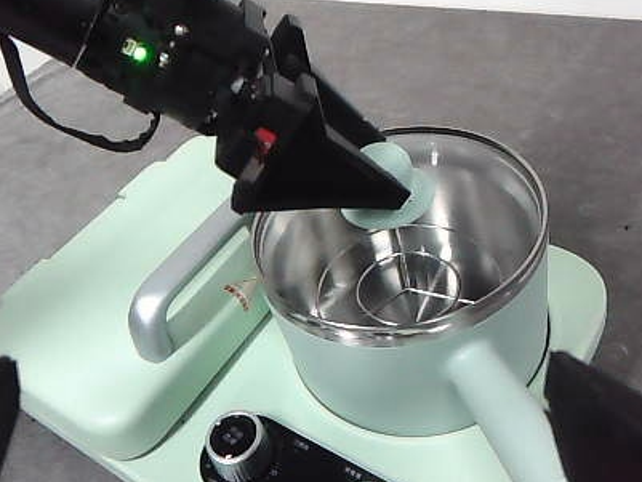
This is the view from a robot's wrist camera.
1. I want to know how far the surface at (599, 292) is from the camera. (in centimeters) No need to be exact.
44
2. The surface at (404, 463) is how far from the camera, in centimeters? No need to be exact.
39
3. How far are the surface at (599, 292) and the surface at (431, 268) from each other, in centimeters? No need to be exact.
10
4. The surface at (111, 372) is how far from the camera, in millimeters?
430
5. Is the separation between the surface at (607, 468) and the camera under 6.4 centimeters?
Nope
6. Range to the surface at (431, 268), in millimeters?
420
